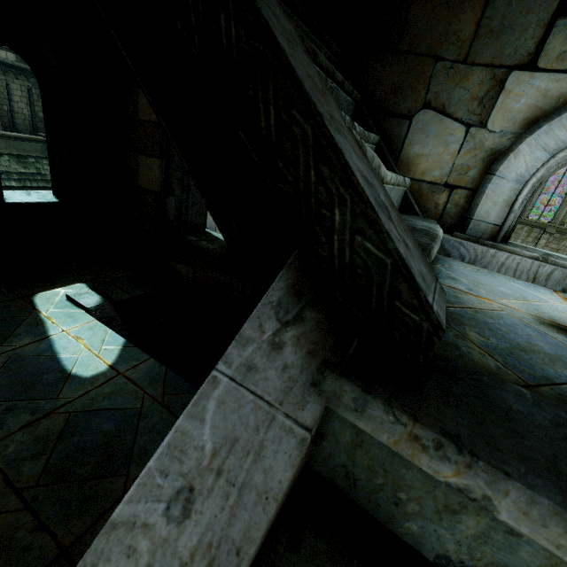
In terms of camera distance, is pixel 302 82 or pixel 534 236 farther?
pixel 534 236

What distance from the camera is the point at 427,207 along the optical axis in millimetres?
2607

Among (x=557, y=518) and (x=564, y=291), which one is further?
(x=564, y=291)

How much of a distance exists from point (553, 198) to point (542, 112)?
71.2 metres

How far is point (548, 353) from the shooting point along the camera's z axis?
1077 mm

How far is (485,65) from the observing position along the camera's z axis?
2.17m

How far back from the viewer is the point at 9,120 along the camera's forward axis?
53.9 ft

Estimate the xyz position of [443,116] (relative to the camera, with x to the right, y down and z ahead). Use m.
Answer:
(1.34, -1.40, 2.38)

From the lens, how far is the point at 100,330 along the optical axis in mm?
3135

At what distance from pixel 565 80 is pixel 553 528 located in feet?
9.36

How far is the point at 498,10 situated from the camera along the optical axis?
2064 millimetres

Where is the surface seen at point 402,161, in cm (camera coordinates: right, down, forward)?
(110, -112, 261)

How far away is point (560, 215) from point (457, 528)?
30998 mm

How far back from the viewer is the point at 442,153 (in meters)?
2.45

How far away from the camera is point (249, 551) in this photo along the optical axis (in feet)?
1.63

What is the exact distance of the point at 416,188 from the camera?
8.55 feet

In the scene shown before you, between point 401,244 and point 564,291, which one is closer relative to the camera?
point 401,244

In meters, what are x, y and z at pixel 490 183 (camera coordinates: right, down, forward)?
(1.68, -0.81, 2.31)

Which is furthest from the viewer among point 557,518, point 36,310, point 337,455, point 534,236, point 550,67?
point 534,236

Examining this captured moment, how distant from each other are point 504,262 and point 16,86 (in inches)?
968

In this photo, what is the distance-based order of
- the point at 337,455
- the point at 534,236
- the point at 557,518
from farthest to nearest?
1. the point at 534,236
2. the point at 337,455
3. the point at 557,518

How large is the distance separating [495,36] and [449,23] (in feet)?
1.17

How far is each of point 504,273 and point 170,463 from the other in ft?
8.36
